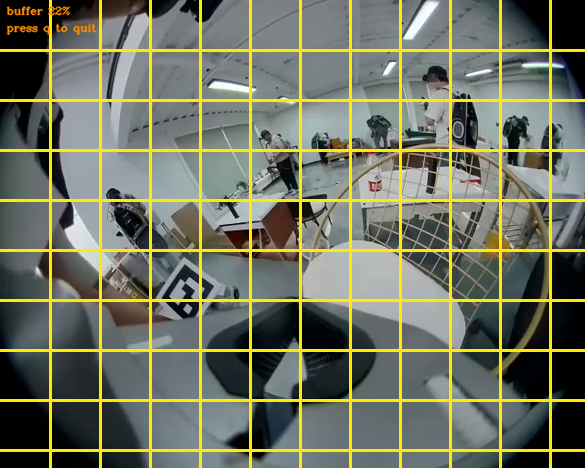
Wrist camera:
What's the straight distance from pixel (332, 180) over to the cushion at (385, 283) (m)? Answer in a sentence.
The distance is about 3.06 m.
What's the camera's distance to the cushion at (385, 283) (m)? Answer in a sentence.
The depth is 0.28 m.
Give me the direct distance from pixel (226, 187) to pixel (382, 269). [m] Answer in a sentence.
They're about 3.91 m apart.
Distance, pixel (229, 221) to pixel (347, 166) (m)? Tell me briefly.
About 3.46 m apart.
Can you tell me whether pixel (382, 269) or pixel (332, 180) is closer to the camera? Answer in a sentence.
The nearer one is pixel (382, 269).
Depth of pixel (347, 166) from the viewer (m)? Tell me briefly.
3.37 m.
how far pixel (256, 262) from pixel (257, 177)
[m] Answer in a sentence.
I'd say 3.95 m.
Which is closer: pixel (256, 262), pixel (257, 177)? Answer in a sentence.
Pixel (256, 262) is in front.
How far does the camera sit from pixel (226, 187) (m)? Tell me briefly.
About 3.36 m.
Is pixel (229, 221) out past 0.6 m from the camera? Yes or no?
Yes
